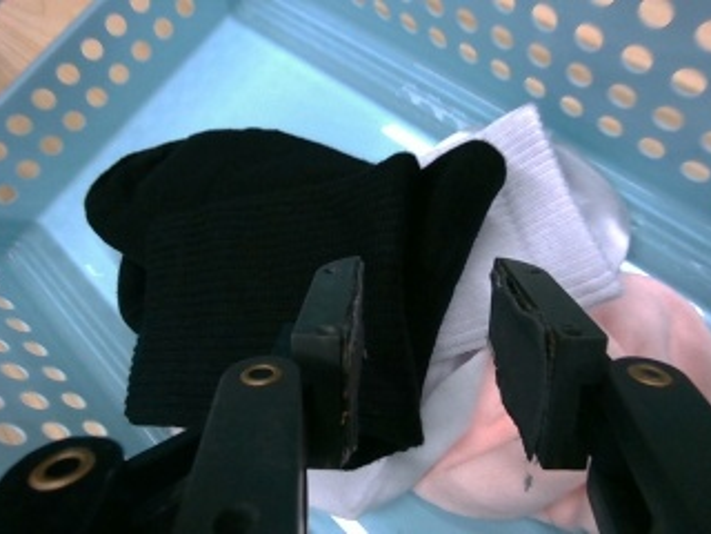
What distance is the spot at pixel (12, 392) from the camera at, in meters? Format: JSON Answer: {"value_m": 0.163}
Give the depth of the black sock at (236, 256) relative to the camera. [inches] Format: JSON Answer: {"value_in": 6.3}
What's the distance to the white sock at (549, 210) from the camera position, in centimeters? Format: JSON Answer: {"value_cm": 14.5}
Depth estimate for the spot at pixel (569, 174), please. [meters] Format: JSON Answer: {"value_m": 0.158}
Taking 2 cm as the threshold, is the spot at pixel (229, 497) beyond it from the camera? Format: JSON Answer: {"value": true}
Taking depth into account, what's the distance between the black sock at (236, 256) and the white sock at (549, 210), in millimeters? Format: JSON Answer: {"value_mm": 101}
